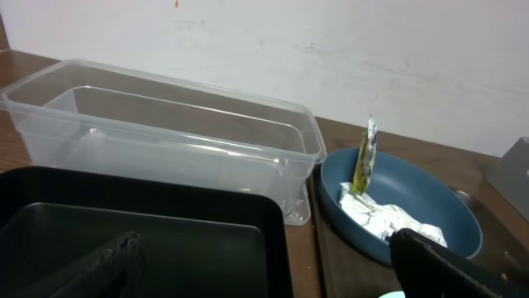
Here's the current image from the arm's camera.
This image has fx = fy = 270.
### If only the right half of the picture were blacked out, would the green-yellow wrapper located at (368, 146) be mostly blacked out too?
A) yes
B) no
A) yes

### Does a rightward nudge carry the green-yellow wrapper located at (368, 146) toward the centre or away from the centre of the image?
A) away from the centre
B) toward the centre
A) away from the centre

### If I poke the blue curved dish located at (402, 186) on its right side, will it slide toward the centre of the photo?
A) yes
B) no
A) yes

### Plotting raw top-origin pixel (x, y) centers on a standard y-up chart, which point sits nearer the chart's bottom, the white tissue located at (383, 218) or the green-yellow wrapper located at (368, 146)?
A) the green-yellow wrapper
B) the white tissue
A) the green-yellow wrapper

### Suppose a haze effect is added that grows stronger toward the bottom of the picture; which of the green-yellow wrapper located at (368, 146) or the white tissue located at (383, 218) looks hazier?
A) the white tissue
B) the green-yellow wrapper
A) the white tissue

